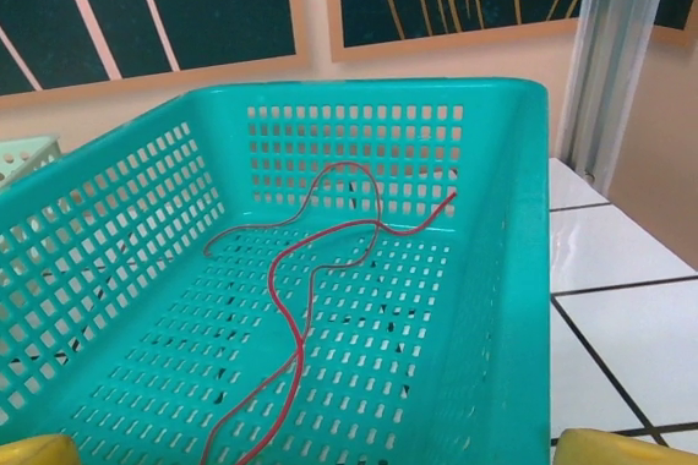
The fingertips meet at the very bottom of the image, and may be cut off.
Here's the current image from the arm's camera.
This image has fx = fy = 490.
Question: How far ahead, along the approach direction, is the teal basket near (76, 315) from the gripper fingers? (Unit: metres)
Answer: 0.172 m

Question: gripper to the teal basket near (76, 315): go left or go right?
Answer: Left

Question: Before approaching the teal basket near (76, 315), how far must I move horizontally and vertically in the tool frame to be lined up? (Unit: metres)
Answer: Left: 0.135 m and down: 0.070 m

